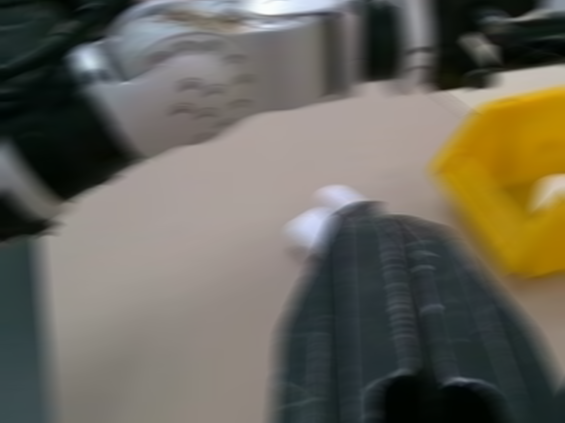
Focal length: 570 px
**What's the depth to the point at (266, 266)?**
Approximately 15.6 inches.

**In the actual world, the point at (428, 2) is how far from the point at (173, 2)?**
Approximately 4.9 inches.

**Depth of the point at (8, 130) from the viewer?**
Approximately 10.4 inches.

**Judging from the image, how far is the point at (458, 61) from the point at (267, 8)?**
Approximately 4.2 inches.

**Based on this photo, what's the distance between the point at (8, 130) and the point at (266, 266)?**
Approximately 7.4 inches.

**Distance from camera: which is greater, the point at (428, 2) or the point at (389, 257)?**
The point at (428, 2).

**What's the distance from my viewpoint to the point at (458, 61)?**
Approximately 11.6 inches.

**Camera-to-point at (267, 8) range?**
Approximately 10.5 inches.

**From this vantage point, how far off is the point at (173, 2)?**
Approximately 10.6 inches.

